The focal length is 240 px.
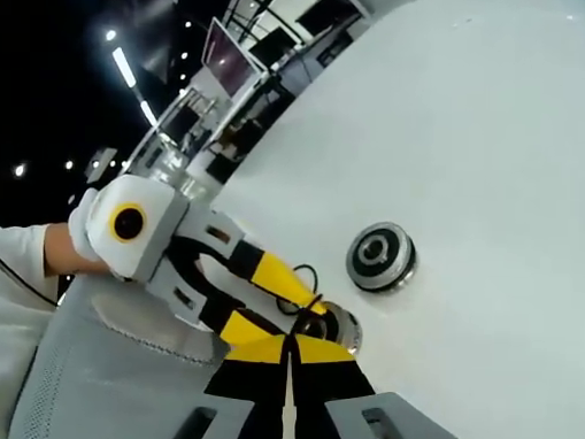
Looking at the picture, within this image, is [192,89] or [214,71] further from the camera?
[192,89]

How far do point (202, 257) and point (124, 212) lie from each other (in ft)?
0.908

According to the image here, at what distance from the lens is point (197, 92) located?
4414mm

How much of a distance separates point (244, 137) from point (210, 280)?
11.343 feet

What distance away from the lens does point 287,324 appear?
0.573ft

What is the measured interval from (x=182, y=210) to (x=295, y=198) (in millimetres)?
143

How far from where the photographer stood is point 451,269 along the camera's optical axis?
111 mm

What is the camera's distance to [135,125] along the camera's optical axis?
3936 mm

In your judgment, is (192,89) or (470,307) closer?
(470,307)

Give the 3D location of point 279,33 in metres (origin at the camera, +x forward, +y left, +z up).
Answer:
(2.175, 0.139, 2.112)

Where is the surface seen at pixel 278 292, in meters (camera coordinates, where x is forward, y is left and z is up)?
(0.136, 0.008, -0.042)

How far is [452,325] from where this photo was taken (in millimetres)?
93

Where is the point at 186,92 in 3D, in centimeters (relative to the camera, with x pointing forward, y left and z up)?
(454.4, 236.8, 284.3)

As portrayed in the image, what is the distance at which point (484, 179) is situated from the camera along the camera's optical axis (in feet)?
0.393

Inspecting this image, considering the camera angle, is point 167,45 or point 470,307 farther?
point 167,45

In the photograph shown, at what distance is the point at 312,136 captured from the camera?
0.372 metres

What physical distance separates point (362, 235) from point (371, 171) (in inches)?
3.38

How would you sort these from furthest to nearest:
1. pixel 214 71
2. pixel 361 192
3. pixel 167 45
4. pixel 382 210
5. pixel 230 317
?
pixel 214 71 → pixel 167 45 → pixel 361 192 → pixel 382 210 → pixel 230 317

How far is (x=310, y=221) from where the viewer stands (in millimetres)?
235

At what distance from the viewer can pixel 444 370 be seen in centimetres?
8.2

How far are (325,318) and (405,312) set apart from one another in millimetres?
46

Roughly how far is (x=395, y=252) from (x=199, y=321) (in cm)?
13.0

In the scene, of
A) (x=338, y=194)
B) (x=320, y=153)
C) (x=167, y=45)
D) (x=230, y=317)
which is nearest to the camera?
(x=230, y=317)
